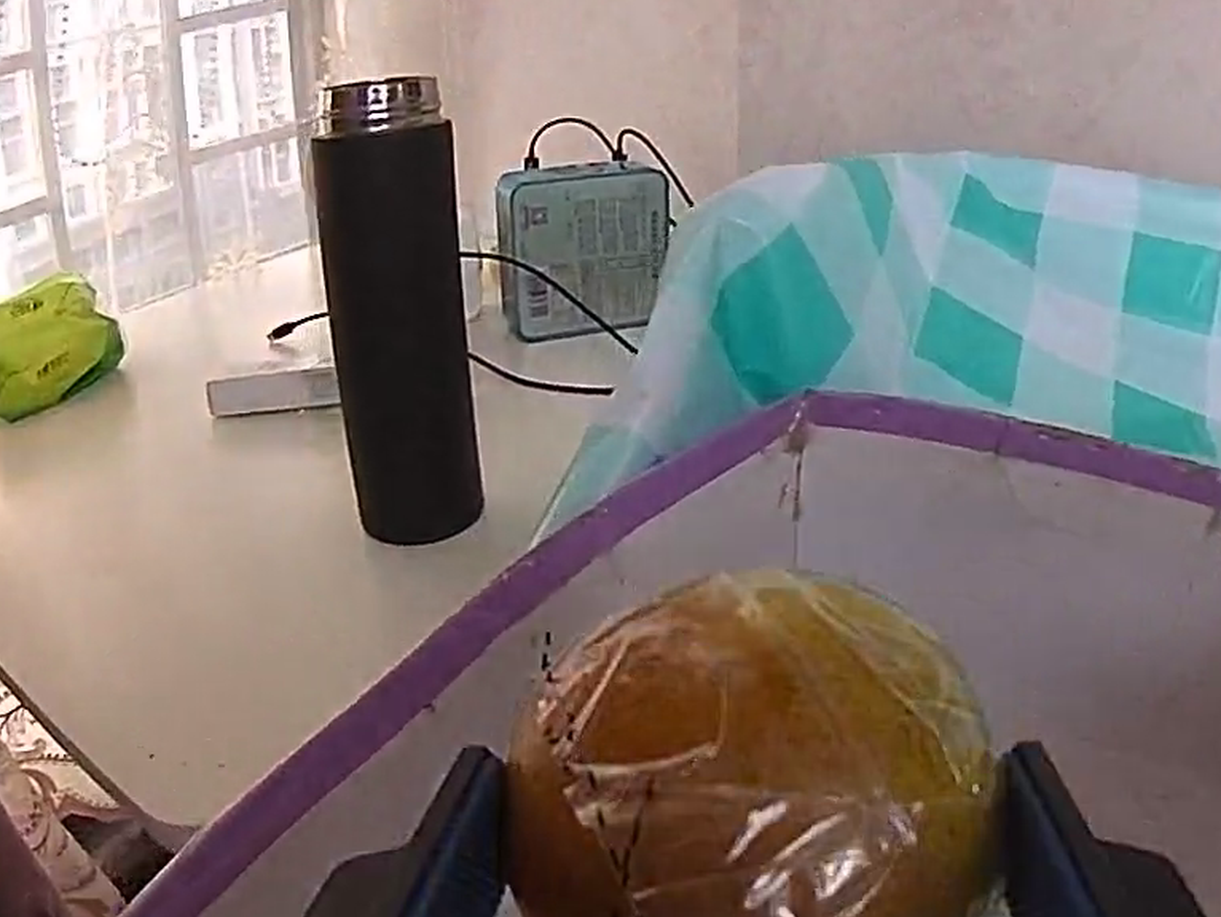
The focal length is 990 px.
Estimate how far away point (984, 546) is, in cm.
35.9
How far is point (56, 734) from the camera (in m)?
0.333
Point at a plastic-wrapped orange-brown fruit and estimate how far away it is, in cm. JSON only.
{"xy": [746, 814], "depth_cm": 9.6}
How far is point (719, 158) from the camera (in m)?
0.854
